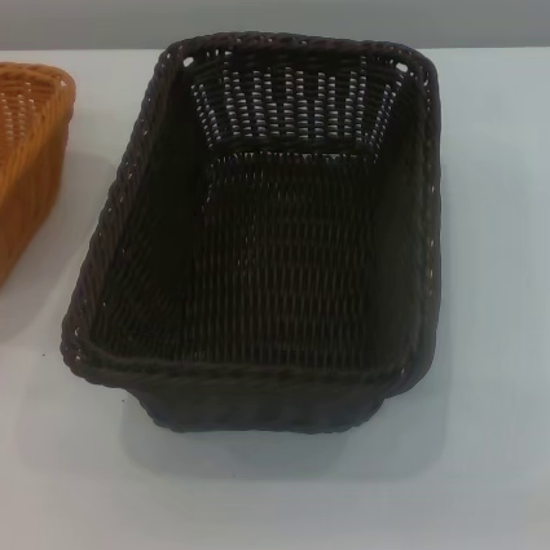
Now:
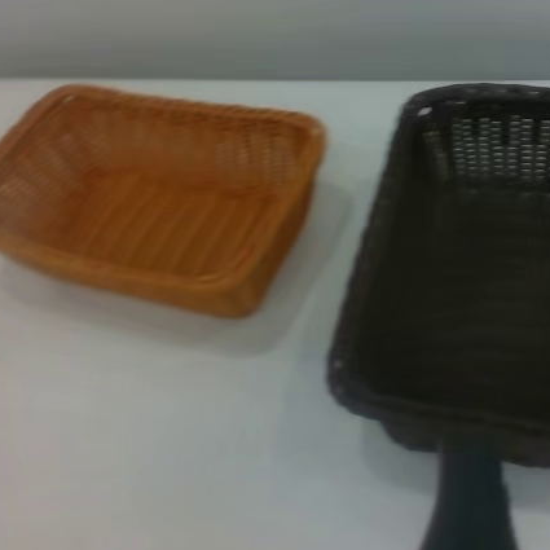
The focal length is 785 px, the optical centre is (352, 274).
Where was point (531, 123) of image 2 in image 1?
[304, 76]
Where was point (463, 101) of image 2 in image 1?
[230, 51]
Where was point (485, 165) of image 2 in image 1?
[261, 124]
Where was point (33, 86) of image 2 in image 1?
out of view
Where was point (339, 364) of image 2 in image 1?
[79, 330]
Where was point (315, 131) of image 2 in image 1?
[60, 84]
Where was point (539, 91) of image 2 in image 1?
[309, 40]
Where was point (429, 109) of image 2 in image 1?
[190, 59]
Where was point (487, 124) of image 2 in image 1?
[258, 78]
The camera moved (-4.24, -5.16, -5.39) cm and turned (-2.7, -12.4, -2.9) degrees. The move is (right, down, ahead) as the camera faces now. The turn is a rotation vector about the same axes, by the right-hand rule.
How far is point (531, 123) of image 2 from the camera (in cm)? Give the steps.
In image 1: (304, 76)
Lens distortion: small
With the camera's turn undone = (304, 76) rotated by (2.7, 12.4, 2.9) degrees = (487, 36)
Parallax in y = 36 - 123 = -87 px
Pixels from centre = 36 - 274 = -238 px
Depth = (focal length * move down - pixels from centre * move ahead) / parallax = (785 * (-5.16) - (-238) * (-5.39)) / (-87) = (-4050.6 - 1282.82) / (-87) = -5333.42 / (-87) = 61.3 cm
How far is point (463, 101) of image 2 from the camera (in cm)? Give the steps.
In image 1: (230, 51)
Lens distortion: small
With the camera's turn undone = (230, 51) rotated by (2.7, 12.4, 2.9) degrees = (413, 11)
Parallax in y = 11 - 101 = -90 px
Pixels from centre = 11 - 274 = -263 px
Depth = (focal length * move down - pixels from centre * move ahead) / parallax = (785 * (-5.16) - (-263) * (-5.39)) / (-90) = (-4050.6 - 1417.57) / (-90) = -5468.17 / (-90) = 60.8 cm
